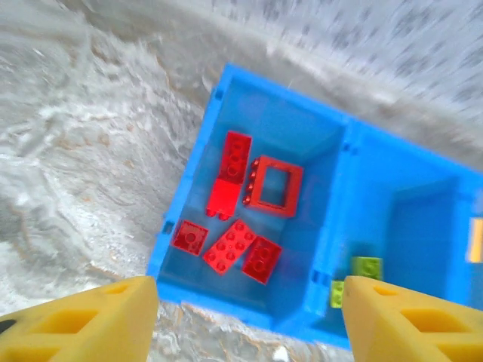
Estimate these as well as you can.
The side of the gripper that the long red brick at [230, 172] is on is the left.
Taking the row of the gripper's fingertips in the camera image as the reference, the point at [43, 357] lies below it.
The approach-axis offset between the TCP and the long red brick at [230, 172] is 27.0 cm.
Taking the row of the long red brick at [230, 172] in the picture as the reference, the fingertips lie below it.
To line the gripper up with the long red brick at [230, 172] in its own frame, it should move 2.3 cm to the left and 7.8 cm down.
